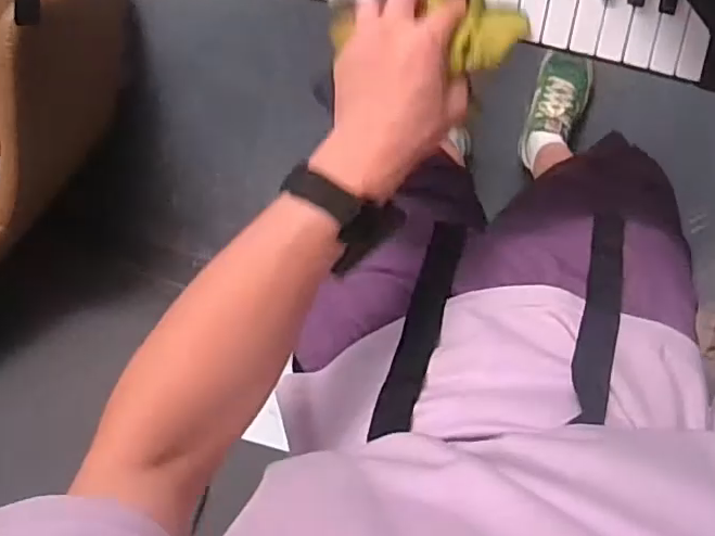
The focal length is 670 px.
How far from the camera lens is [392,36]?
0.44 m

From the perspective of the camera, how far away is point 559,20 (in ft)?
1.61

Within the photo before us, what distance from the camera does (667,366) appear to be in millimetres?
486

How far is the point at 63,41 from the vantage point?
1310 mm

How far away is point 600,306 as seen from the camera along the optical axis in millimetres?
523

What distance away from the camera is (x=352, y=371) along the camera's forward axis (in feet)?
1.82

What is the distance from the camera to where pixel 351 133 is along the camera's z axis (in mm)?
440

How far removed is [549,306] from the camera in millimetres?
524
